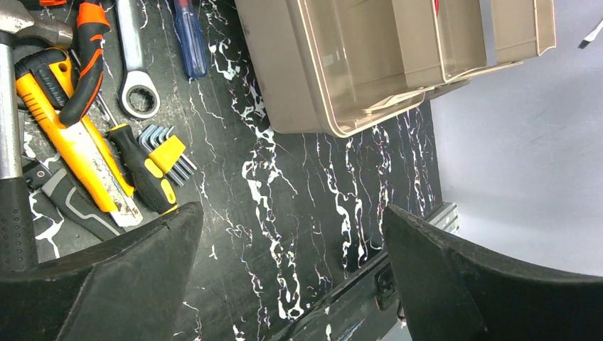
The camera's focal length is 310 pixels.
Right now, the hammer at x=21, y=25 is 217 millimeters from the gripper tips.
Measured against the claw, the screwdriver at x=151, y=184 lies left.
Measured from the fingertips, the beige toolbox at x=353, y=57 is 381 millimeters away.
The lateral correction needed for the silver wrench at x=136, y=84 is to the left.
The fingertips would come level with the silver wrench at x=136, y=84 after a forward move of 144 millimeters.
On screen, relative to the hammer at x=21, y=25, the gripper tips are lower.
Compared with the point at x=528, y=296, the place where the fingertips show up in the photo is higher.
